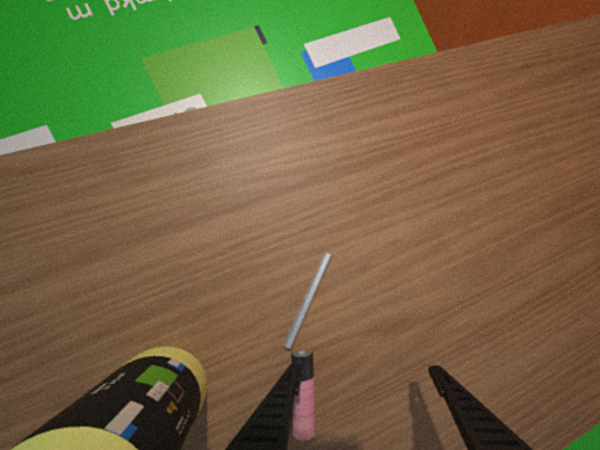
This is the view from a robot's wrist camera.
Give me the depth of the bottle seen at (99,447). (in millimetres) about 85 millimetres
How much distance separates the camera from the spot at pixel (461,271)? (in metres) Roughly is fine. about 0.19 metres
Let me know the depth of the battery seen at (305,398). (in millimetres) about 157 millimetres
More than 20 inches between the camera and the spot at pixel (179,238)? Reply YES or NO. NO
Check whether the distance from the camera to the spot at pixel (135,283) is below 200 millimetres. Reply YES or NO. YES
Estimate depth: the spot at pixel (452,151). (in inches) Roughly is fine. about 8 inches
